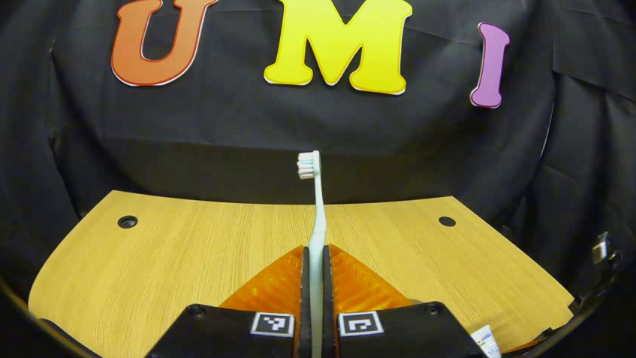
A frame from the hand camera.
Does the camera see the spot at pixel (275, 222) from a shorter distance than the spot at pixel (522, 142)?
yes
Along the viewing direction, how far away is the spot at pixel (137, 217) in centimeters?
46.2 cm
The spot at pixel (314, 274) vs the spot at pixel (119, 113): is the first one nearer the camera?
yes
Find the depth of the spot at pixel (342, 116). In centimeters, please.
55.2 cm
What's the as-the-crow-flies distance from the spot at pixel (353, 16) to the spot at pixel (314, 274) in centimeters?
60.1 cm
